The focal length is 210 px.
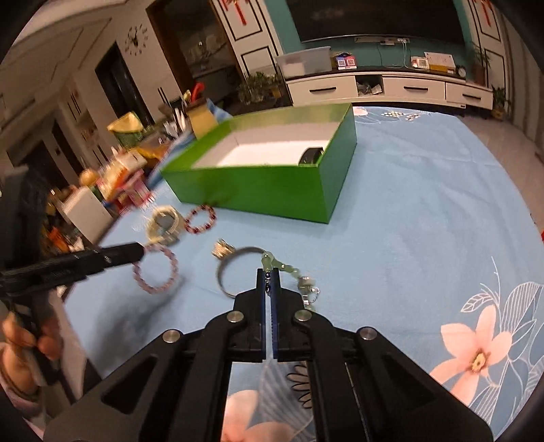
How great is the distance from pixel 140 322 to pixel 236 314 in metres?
0.201

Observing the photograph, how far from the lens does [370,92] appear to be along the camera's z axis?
4.578 feet

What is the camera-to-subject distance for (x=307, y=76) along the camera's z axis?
143.7cm

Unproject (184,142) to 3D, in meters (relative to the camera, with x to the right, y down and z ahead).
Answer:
(-0.220, -0.205, 0.488)

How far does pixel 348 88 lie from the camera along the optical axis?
4.608ft

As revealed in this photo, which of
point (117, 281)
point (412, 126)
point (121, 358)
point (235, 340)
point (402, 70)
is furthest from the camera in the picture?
point (402, 70)

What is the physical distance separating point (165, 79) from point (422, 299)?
3109 millimetres

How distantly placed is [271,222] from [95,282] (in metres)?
0.353

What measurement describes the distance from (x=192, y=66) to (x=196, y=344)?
4374mm

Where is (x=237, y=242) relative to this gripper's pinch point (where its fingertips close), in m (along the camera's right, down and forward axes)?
(-0.038, -0.012, 0.116)

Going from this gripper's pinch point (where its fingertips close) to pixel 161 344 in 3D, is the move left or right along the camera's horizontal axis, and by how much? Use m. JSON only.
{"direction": "left", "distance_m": 0.040}

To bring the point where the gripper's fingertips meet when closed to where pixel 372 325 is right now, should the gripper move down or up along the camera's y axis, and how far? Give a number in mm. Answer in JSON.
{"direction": "down", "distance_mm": 44}

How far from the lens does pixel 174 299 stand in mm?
210

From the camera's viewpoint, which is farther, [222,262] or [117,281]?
[117,281]

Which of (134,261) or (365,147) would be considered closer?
(134,261)

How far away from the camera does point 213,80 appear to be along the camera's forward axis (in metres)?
2.791

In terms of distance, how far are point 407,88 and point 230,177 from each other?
1.836 m

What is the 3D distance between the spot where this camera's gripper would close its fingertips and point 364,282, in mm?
89

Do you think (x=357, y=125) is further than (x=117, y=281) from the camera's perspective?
Yes

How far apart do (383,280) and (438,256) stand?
0.063 m

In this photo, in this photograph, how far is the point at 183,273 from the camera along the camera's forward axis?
234 millimetres

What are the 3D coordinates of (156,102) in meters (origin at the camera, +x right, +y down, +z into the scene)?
(-1.625, -1.722, 2.352)

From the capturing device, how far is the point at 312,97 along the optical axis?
5.176ft

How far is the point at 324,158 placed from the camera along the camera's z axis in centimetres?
18.3

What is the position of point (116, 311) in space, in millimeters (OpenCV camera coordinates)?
(-216, 128, 219)

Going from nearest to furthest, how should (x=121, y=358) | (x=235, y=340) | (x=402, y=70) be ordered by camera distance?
(x=235, y=340), (x=121, y=358), (x=402, y=70)

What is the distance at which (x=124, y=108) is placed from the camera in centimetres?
274.0
